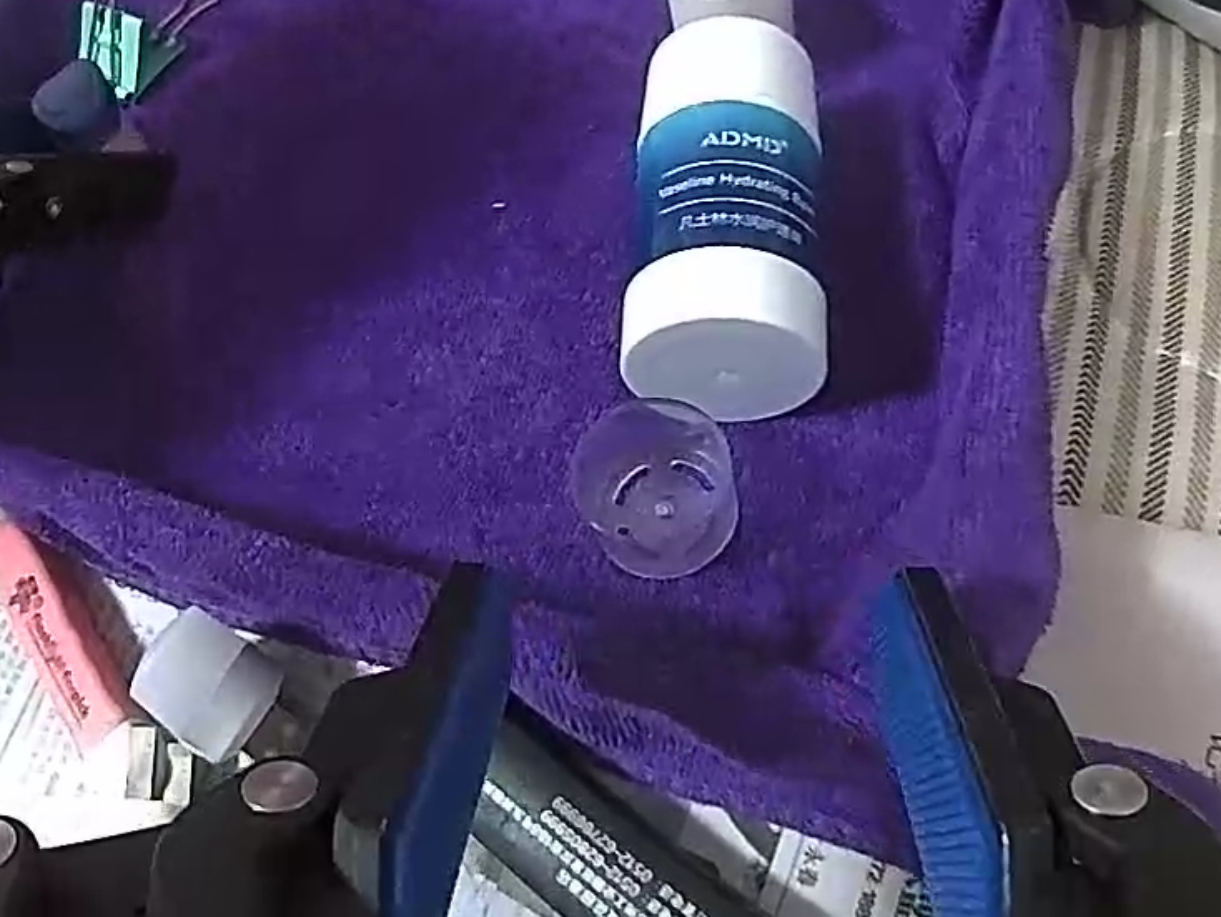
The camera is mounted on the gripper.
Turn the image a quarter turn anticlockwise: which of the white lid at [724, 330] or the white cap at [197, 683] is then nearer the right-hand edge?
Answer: The white cap
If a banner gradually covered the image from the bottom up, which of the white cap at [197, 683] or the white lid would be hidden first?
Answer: The white cap
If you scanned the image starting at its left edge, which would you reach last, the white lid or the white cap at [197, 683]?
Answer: The white lid
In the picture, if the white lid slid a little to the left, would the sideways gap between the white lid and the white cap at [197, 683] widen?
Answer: No
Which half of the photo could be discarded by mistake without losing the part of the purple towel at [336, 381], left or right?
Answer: Right
